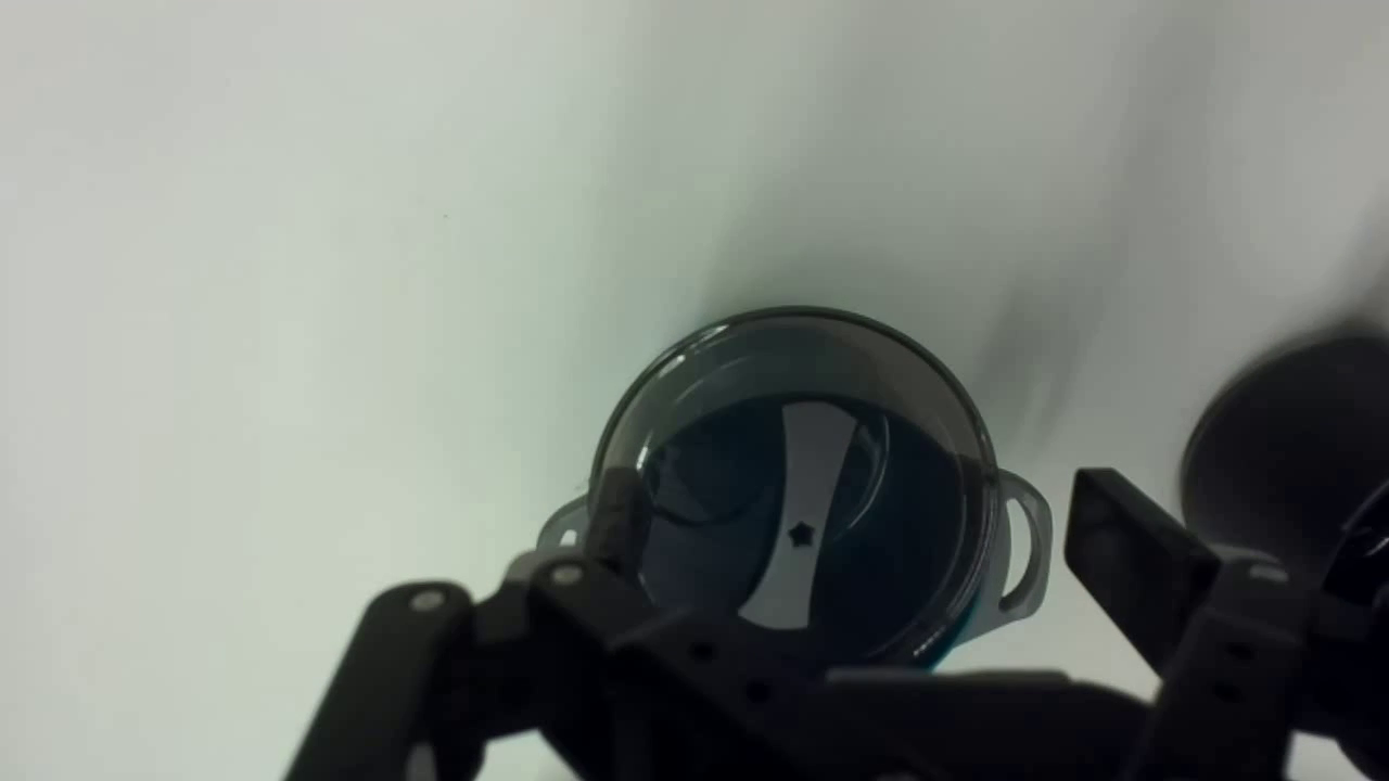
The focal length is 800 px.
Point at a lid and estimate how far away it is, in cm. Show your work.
Pixel: (803, 477)
Endpoints: (615, 411), (990, 537)
Apparent size = √((990 − 615)² + (537 − 411)²) = 396 px
True size ≈ 10.9 cm
Depth = focal length × true size / apparent size = 800 × 10.9 / 396 = 22.0 cm
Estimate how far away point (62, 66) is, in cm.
25.2
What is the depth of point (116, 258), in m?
0.28
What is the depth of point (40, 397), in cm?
29.4
